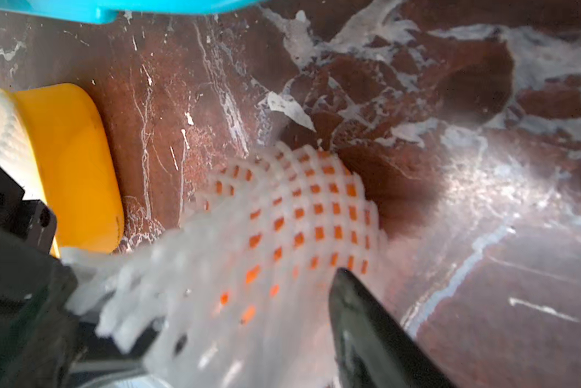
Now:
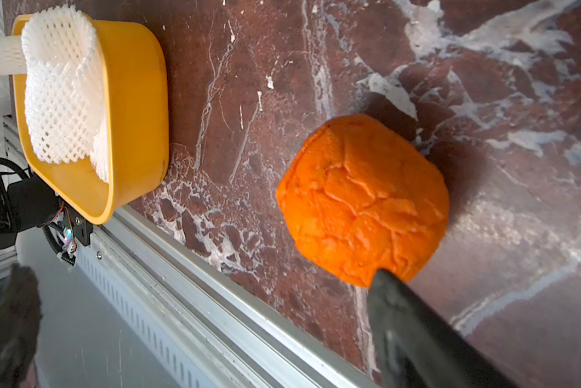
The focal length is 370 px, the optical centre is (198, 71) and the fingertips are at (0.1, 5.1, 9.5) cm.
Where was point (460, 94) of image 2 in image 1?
[342, 98]
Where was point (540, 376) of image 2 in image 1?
[484, 377]
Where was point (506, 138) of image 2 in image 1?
[390, 134]
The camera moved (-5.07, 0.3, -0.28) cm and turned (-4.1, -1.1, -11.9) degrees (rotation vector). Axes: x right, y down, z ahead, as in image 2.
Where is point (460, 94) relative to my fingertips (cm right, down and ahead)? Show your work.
In image 1: (342, 98)
Lens distortion: small
With the camera's turn undone = (342, 98) rotated by (4.1, 1.1, 11.9) degrees = (343, 102)
Disparity in x = 343 - 460 = -117 px
Pixels from centre = 343 - 198 = 145 px
Depth = (focal length · move right - pixels from centre · move ahead) / disparity = (370 · (-5.07) - 145 · (-0.28)) / (-117) = (-1875.9 - (-40.6)) / (-117) = -1835.3 / (-117) = 15.7 cm
Right of the camera = (x - centre x) · depth / focal length = (460 - 198) · 15.7 / 370 = 11.1 cm
Down from the camera = (y - centre y) · depth / focal length = (94 - 71) · 15.7 / 370 = 1.0 cm
Offset = (right, down, depth) - fingertips = (11.1, 1.0, 15.7) - (0.1, 5.1, 9.5) = (11.0, -4.1, 6.2) cm
Between the fingers? no
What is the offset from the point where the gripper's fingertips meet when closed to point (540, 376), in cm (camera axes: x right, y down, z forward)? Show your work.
In image 1: (484, 377)
Lens distortion: small
With the camera's turn undone = (484, 377) rotated by (4.1, 1.1, 11.9) degrees = (414, 388)
Disparity in x = 414 - 540 = -126 px
Pixels from centre = 414 - 198 = 216 px
Depth = (focal length · move right - pixels from centre · move ahead) / disparity = (370 · (-5.07) - 216 · (-0.28)) / (-126) = (-1875.9 - (-60.48)) / (-126) = -1815.42 / (-126) = 14.4 cm
Right of the camera ≈ 13.4 cm
Down from the camera ≈ 11.1 cm
Offset = (right, down, depth) - fingertips = (13.4, 11.1, 14.4) - (0.1, 5.1, 9.5) = (13.3, 6.0, 4.9) cm
Between the fingers? no
